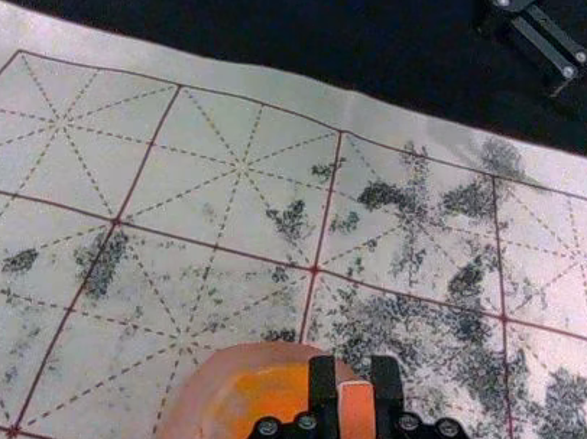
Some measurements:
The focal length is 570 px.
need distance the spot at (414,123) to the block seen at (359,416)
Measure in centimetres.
24.1cm
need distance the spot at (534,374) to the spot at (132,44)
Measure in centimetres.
29.7cm
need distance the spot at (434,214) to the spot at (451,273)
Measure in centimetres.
3.8cm
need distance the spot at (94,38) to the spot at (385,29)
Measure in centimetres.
20.2cm
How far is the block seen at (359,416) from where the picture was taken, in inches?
6.0in
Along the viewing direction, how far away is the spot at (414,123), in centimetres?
35.8cm
